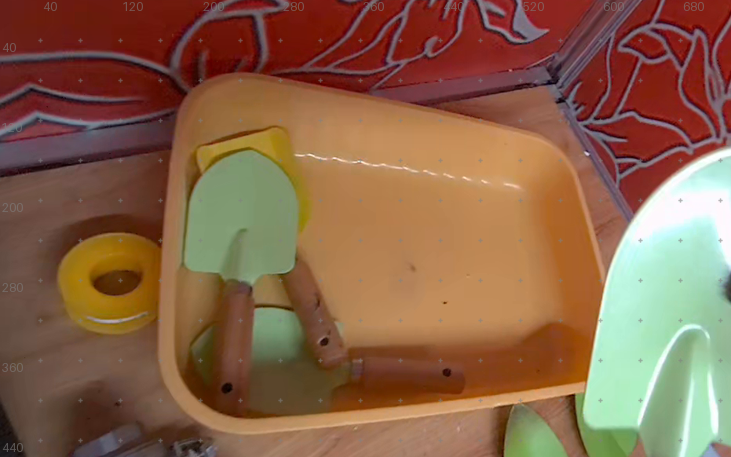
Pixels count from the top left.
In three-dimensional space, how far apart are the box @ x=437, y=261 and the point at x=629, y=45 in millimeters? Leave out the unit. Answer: 401
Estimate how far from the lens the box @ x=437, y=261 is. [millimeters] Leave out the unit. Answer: 499
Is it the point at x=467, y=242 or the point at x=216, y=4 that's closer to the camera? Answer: point at x=216, y=4
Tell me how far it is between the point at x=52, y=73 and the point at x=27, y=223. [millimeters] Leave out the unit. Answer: 94
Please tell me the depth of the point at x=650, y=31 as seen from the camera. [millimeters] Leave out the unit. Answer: 604
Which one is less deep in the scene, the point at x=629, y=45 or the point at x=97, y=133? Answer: point at x=97, y=133
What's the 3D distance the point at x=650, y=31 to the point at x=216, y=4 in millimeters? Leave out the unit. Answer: 498
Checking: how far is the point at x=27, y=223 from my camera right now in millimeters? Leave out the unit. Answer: 425
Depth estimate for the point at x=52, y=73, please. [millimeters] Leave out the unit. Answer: 428
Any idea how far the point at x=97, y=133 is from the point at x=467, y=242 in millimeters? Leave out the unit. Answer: 307
